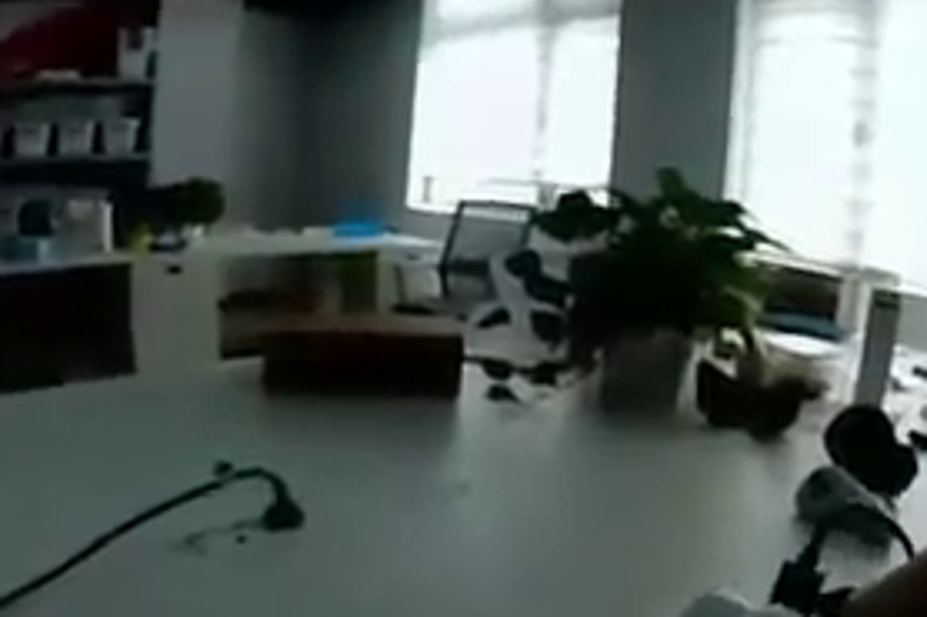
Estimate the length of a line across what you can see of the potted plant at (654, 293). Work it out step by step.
Actual size ≈ 31.2 cm
Edges: (567, 315), (758, 268)
Size in the image = √((758 − 567)² + (315 − 268)²) = 197 px
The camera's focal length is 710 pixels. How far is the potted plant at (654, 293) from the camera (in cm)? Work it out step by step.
Depth = focal length × actual size / size in the image = 710 × 31.2 / 197 = 112.4 cm
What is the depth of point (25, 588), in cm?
45.0
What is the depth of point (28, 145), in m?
4.312
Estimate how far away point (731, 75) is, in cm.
279.8
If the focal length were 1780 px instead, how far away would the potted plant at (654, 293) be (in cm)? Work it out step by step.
Depth = focal length × actual size / size in the image = 1780 × 31.2 / 197 = 281.9 cm
